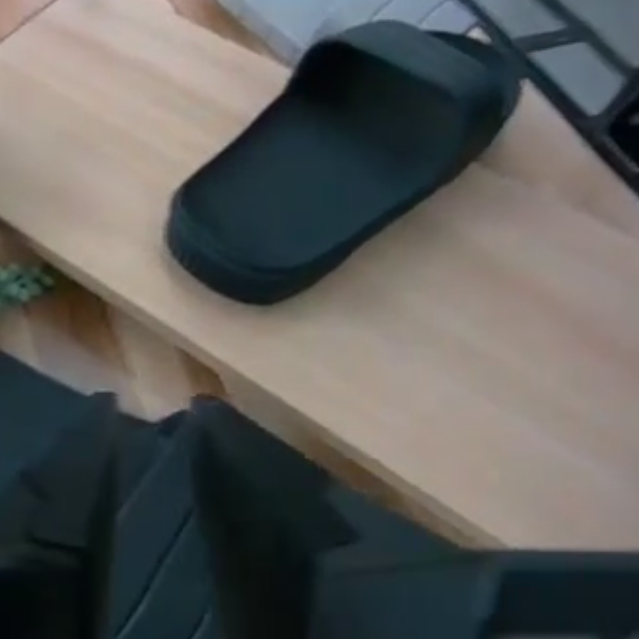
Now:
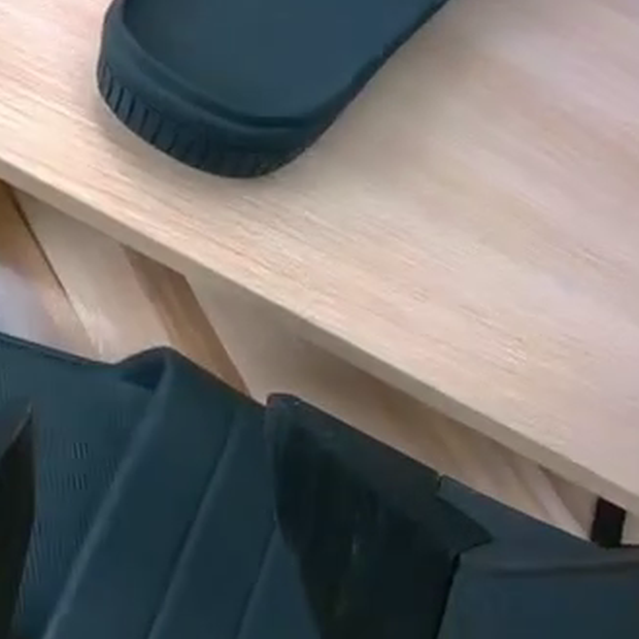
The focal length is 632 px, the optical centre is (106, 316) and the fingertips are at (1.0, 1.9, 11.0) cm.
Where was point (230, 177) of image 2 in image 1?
[244, 304]
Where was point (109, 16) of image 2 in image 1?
[177, 193]
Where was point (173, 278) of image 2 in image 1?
[210, 376]
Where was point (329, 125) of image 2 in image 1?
[322, 276]
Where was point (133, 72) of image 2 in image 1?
[182, 230]
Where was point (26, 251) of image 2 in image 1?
[107, 346]
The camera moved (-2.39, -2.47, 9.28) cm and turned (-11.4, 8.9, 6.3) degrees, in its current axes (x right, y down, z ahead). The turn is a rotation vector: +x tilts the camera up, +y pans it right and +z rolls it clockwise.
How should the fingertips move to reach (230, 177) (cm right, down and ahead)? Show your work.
Match in image 1: (244, 304)
Lens distortion: small
With the camera's turn undone = (244, 304) rotated by (11.4, -8.9, -6.3) degrees = (137, 168)
Disparity in x = 137 − 230 = -93 px
Pixels from centre = 137 − 106 = 31 px
Depth = (focal length × move right − pixels from centre × move ahead) ÷ disparity = (632 × (-2.39) − 31 × 9.28) ÷ (-93) = (-1510.48 − 287.68) ÷ (-93) = -1798.16 ÷ (-93) = 19.3 cm
Right of the camera = (x − centre x) × depth ÷ focal length = (230 − 106) × 19.3 ÷ 632 = 3.8 cm
Down from the camera = (y − centre y) × depth ÷ focal length = (177 − 316) × 19.3 ÷ 632 = -4.2 cm
Offset = (right, down, depth) − fingertips = (3.8, -4.2, 19.3) − (1.0, 1.9, 11.0) = (2.8, -6.1, 8.3) cm
Between the fingers? no
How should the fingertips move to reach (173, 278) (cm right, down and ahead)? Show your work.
Match in image 1: (210, 376)
Lens distortion: small
With the camera's turn undone = (210, 376) rotated by (11.4, -8.9, -6.3) degrees = (110, 244)
Disparity in x = 110 − 173 = -63 px
Pixels from centre = 110 − 106 = 4 px
Depth = (focal length × move right − pixels from centre × move ahead) ÷ disparity = (632 × (-2.39) − 4 × 9.28) ÷ (-63) = (-1510.48 − 37.12) ÷ (-63) = -1547.6 ÷ (-63) = 24.6 cm
Right of the camera = (x − centre x) × depth ÷ focal length = (173 − 106) × 24.6 ÷ 632 = 2.6 cm
Down from the camera = (y − centre y) × depth ÷ focal length = (278 − 316) × 24.6 ÷ 632 = -1.5 cm
Offset = (right, down, depth) − fingertips = (2.6, -1.5, 24.6) − (1.0, 1.9, 11.0) = (1.6, -3.4, 13.6) cm
Between the fingers? no
